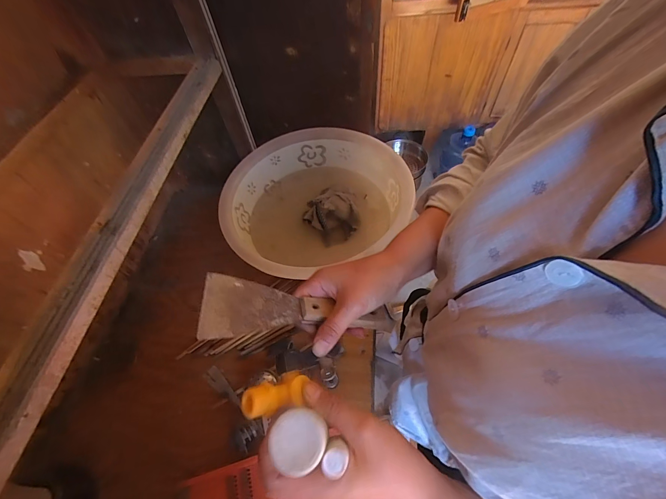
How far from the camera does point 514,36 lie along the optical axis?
138.1 centimetres

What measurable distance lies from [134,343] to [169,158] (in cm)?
39.8

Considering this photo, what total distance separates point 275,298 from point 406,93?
1714mm

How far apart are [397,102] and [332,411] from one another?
1814 mm

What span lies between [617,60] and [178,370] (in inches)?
26.43

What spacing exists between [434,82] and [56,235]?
5.708 feet

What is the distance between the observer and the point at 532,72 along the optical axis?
4.931 feet

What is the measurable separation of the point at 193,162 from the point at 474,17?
4.340 ft

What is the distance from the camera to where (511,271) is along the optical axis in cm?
19.2

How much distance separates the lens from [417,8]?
1.32 m

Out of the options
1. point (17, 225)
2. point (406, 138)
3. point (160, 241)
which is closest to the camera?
point (17, 225)

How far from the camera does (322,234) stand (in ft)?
2.18

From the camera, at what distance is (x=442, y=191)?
356 mm

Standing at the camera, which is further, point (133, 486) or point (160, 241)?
point (160, 241)

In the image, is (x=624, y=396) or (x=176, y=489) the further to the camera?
(x=176, y=489)

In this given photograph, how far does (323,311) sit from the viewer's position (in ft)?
0.97

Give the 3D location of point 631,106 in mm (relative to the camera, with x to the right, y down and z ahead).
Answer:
(154, -74, 157)

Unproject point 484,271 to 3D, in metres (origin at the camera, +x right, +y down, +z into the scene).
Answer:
(0.108, 0.016, 0.215)

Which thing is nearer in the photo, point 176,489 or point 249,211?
point 176,489

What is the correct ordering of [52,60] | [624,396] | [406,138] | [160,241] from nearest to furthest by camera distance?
1. [624,396]
2. [52,60]
3. [160,241]
4. [406,138]

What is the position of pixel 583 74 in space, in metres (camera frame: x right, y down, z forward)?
(0.158, -0.110, 0.191)

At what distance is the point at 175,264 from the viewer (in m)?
0.69

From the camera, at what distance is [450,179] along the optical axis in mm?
364
